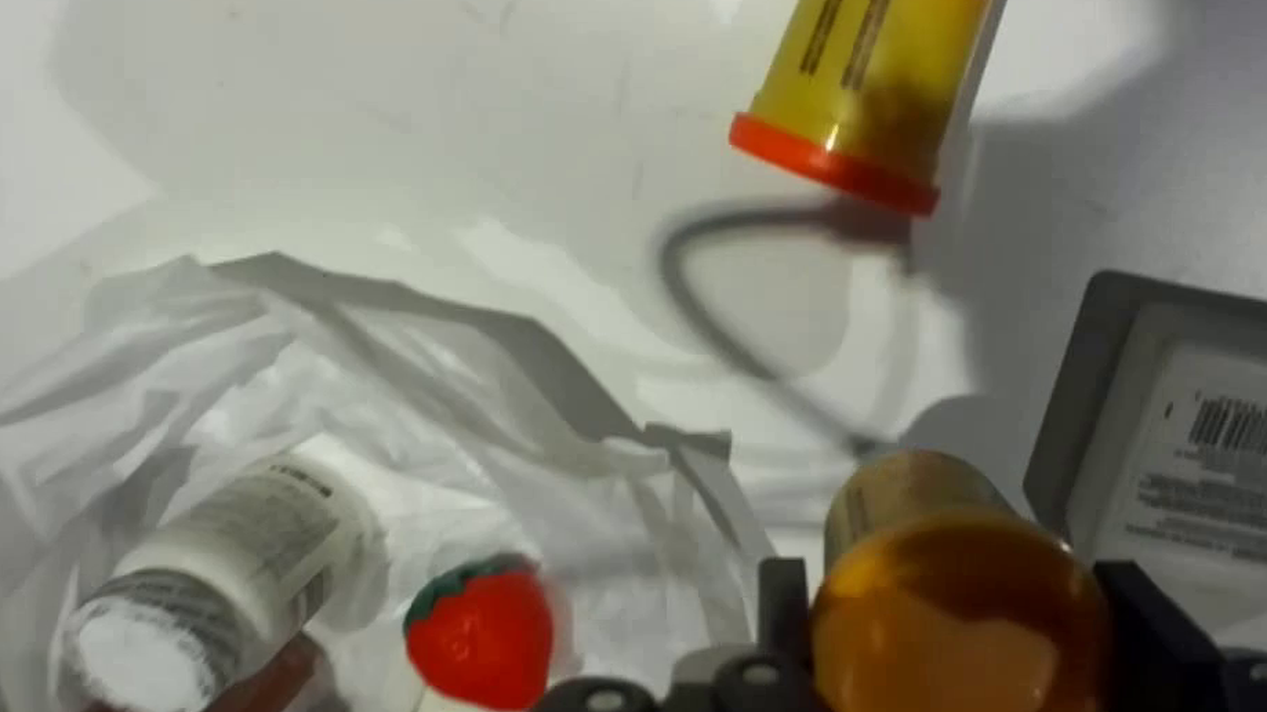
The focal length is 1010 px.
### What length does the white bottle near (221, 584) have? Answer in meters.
0.089 m

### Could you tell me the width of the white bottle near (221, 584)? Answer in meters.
0.045 m

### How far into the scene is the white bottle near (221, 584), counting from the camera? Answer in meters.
0.268 m

